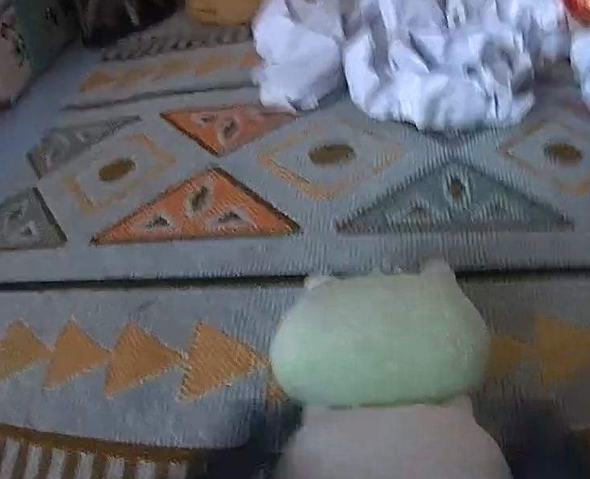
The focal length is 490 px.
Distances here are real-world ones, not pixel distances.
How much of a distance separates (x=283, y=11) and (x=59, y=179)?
0.434ft

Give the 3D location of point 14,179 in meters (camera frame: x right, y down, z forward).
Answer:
(-0.154, -0.035, 0.235)

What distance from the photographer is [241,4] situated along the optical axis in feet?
0.97

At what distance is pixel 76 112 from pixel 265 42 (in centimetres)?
13.4

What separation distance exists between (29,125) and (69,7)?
143mm

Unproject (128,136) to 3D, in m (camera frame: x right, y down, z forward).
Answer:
(-0.087, -0.053, 0.238)

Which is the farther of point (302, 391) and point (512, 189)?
point (512, 189)

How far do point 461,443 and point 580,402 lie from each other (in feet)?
0.17

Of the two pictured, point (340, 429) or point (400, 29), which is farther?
point (400, 29)

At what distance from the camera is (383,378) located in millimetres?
106

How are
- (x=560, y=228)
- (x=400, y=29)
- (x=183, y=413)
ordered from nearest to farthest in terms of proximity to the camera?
(x=183, y=413) → (x=560, y=228) → (x=400, y=29)

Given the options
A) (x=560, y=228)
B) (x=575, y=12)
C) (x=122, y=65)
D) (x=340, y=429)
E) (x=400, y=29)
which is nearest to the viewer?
(x=340, y=429)

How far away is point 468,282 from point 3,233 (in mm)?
205

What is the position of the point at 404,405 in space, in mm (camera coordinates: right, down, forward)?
(24, 38, 106)

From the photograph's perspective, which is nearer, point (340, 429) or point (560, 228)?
point (340, 429)

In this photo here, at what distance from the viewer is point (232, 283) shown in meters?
0.16

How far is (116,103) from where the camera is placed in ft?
0.87

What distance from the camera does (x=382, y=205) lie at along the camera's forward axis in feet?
0.59

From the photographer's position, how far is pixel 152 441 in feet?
0.42

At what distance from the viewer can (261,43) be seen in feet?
0.69

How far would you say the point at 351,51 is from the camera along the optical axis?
0.631 feet

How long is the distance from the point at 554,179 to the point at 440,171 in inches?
1.87

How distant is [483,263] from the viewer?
0.506ft
